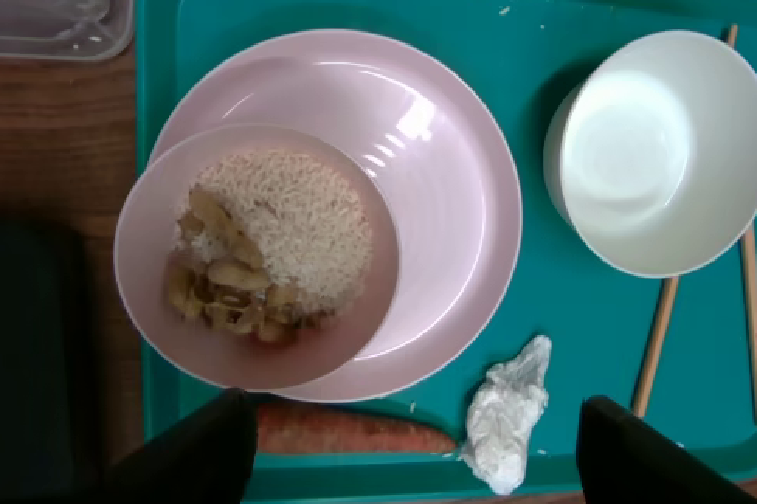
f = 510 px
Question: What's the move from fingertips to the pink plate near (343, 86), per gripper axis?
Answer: left by 3.7 cm, up by 2.9 cm, forward by 18.9 cm

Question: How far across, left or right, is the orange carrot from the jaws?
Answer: left by 6.0 cm

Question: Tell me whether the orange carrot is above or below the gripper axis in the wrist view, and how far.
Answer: down by 13.2 cm

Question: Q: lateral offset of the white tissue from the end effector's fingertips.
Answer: right by 5.4 cm

